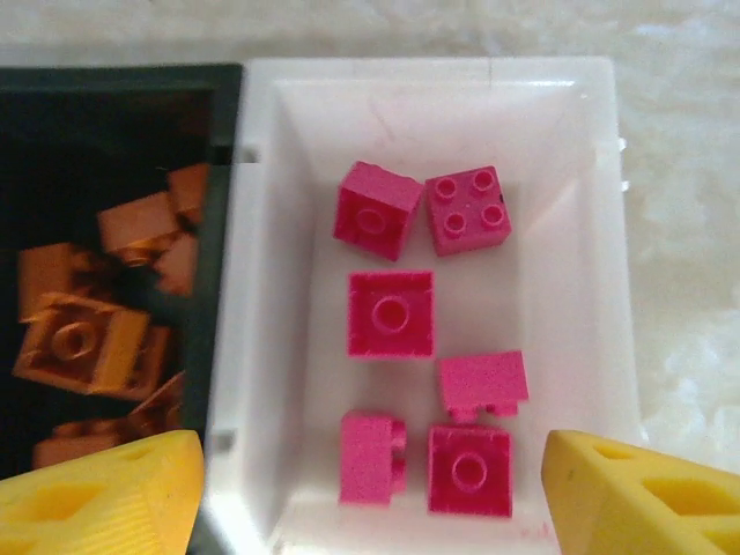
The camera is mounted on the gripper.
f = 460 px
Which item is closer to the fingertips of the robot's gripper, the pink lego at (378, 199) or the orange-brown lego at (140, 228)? pink lego
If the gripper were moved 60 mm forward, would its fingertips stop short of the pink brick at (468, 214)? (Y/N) Y
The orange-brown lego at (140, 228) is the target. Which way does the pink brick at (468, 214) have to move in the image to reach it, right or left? left
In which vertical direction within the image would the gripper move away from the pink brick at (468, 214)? down
